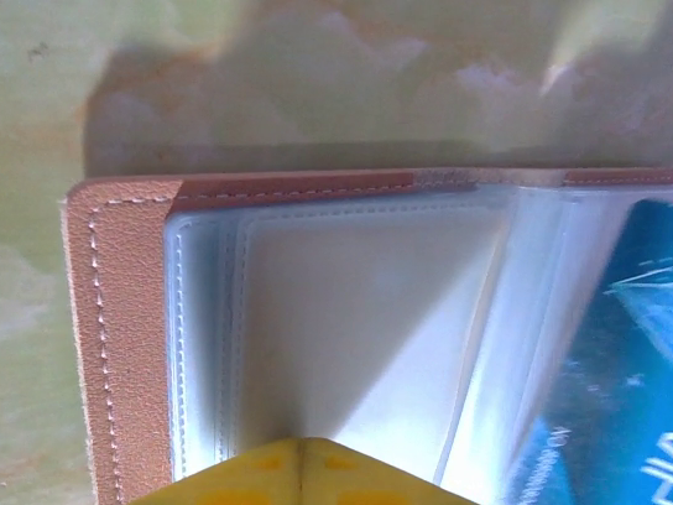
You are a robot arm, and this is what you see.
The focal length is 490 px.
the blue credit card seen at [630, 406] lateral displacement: right by 74 mm
